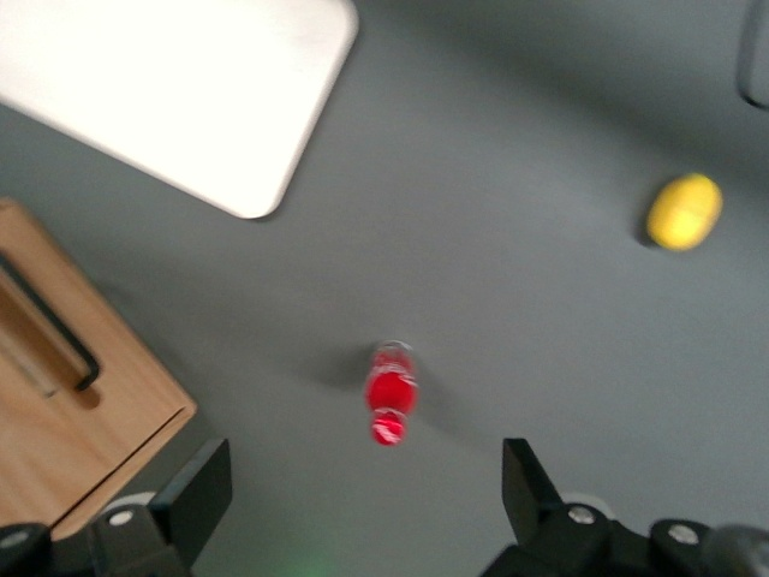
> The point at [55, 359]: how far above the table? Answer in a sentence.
Measured up from the table, the point at [55, 359] is at 128 millimetres.
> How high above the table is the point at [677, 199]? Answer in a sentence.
Relative to the table, the height of the point at [677, 199] is 37 millimetres.
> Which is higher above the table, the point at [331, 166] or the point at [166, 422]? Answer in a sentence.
Of the point at [331, 166] and the point at [166, 422], the point at [166, 422] is higher.
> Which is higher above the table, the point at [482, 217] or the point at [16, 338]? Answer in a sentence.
Of the point at [482, 217] and the point at [16, 338], the point at [16, 338] is higher.
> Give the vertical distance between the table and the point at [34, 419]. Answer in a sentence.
Measured up from the table, the point at [34, 419] is at 191 millimetres.
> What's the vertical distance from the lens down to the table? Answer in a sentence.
The camera is 562 millimetres above the table.
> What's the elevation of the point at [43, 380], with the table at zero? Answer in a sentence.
Measured up from the table, the point at [43, 380] is at 156 millimetres.
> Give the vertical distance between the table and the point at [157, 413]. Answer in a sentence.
Measured up from the table, the point at [157, 413] is at 66 millimetres.
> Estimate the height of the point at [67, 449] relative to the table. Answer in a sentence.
Measured up from the table, the point at [67, 449] is at 189 millimetres.
